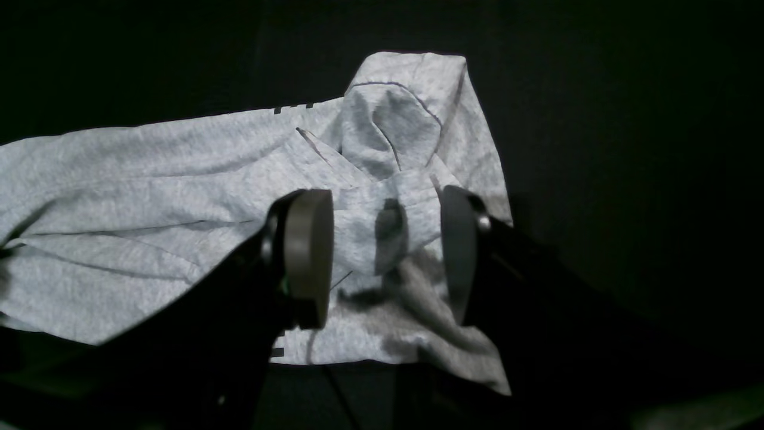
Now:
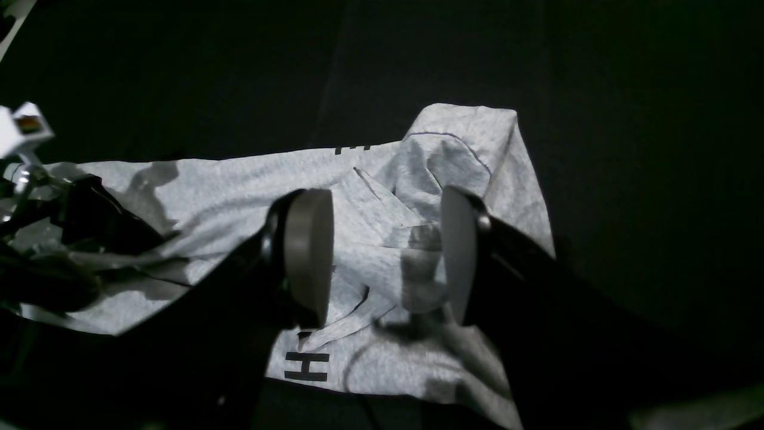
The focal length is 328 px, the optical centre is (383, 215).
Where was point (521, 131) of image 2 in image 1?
[471, 79]
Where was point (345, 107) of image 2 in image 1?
[282, 60]
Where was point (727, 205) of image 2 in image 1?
[670, 145]
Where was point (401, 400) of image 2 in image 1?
[363, 365]
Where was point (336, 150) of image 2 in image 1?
[276, 110]
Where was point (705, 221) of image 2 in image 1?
[649, 162]
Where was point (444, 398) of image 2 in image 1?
[406, 358]
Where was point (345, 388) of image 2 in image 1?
[307, 361]
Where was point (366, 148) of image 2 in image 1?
[309, 106]
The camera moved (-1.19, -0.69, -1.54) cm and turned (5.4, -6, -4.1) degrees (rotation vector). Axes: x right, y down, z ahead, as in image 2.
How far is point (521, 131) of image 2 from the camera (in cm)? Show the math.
Match in image 1: (471, 79)
Lens distortion: small
With the camera's turn undone = (471, 79) rotated by (-5.4, 6, 4.1) degrees = (514, 118)
Disparity in y = 118 − 131 = -13 px
Pixels from centre = 118 − 215 = -97 px
Depth = (focal length × move down − pixels from centre × move ahead) / disparity = (328 × (-0.69) − (-97) × (-1.54)) / (-13) = (-226.32 − 149.38) / (-13) = -375.7 / (-13) = 28.9 cm
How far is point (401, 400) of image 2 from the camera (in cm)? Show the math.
Match in image 1: (363, 365)
Lens distortion: small
With the camera's turn undone = (363, 365) rotated by (-5.4, 6, 4.1) degrees = (385, 403)
Disparity in x = 385 − 401 = -16 px
Pixels from centre = 385 − 383 = 2 px
Depth = (focal length × move right − pixels from centre × move ahead) / disparity = (328 × (-1.19) − 2 × (-1.54)) / (-16) = (-390.32 − (-3.08)) / (-16) = -387.24 / (-16) = 24.2 cm
